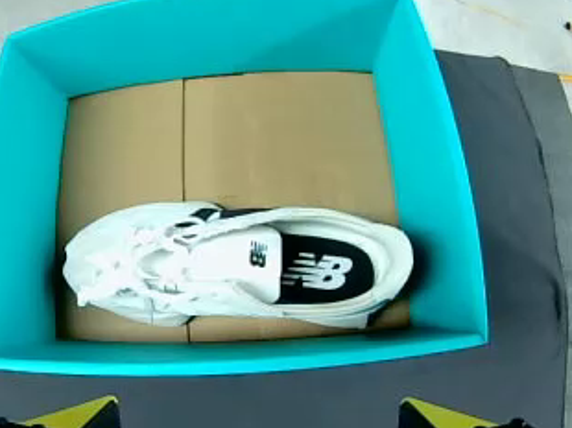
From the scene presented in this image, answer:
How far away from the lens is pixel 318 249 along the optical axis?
0.32 metres

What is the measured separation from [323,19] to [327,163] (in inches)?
5.65

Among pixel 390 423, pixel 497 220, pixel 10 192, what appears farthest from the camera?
pixel 497 220

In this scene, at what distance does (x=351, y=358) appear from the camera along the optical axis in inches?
8.40

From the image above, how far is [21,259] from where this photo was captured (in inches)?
11.40

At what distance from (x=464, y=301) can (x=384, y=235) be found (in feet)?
0.24

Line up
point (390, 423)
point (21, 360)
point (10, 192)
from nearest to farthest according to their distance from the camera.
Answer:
1. point (21, 360)
2. point (10, 192)
3. point (390, 423)

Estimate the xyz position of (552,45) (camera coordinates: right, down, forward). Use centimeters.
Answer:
(131.1, -87.7, 145.1)

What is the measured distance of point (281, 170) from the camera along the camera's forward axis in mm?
383

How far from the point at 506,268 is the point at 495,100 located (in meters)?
0.21

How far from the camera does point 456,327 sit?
25.4 centimetres

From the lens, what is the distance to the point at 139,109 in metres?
0.40

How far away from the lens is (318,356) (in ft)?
0.70

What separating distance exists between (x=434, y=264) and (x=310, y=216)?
0.11 metres

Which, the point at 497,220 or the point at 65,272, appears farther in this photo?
the point at 497,220

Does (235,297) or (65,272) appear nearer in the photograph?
(235,297)

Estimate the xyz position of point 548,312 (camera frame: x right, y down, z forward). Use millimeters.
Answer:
(306, 102, 363)

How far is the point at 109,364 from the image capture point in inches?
8.21

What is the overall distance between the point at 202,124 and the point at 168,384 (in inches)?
10.41

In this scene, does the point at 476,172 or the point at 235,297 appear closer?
the point at 235,297

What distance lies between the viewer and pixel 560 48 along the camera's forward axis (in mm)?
1450

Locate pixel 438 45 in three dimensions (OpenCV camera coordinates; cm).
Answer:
(61.6, -69.7, 138.6)

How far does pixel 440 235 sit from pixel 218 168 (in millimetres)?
218
